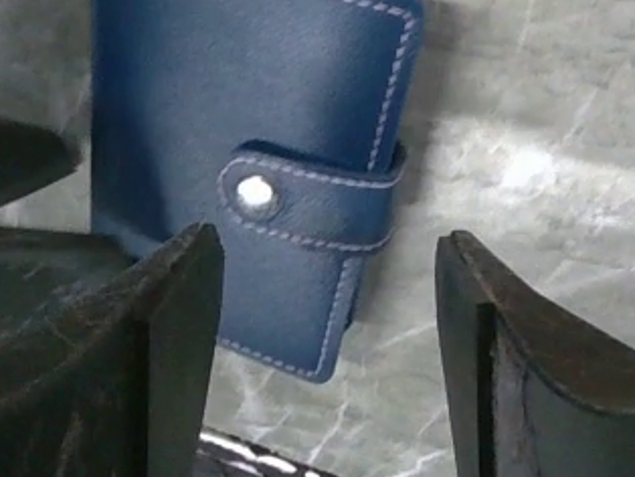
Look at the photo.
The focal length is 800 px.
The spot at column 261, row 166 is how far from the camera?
Approx. 171 mm.
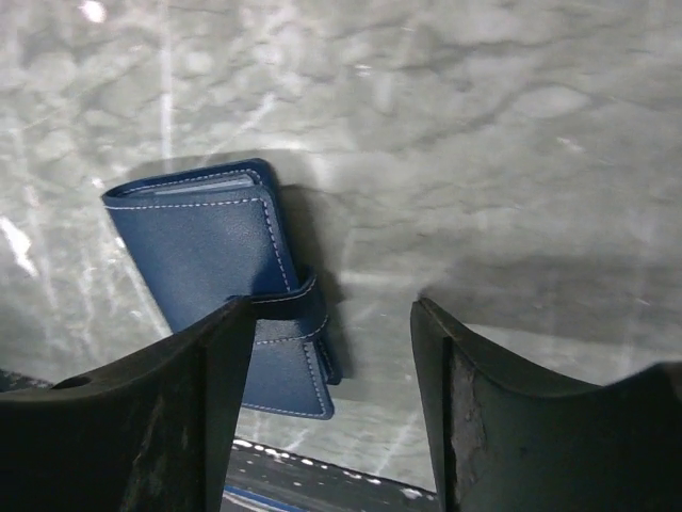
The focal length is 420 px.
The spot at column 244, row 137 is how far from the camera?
Approx. 140 mm.
